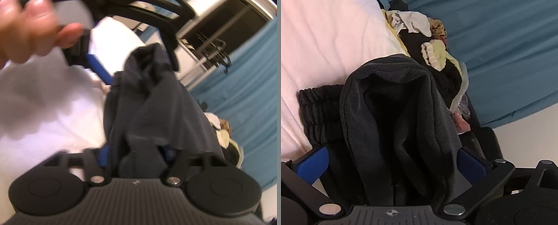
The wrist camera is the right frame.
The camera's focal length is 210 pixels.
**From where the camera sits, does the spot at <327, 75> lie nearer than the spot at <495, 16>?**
Yes.

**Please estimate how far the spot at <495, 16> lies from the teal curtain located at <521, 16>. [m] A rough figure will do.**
0.2 meters.

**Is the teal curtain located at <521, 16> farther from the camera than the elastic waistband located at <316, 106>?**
Yes.

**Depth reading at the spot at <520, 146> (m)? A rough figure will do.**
1.7 meters.

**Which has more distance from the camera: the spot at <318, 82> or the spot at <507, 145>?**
The spot at <507, 145>.

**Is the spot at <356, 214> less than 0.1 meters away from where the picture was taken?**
Yes.

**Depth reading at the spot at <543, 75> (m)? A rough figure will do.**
1.6 meters.

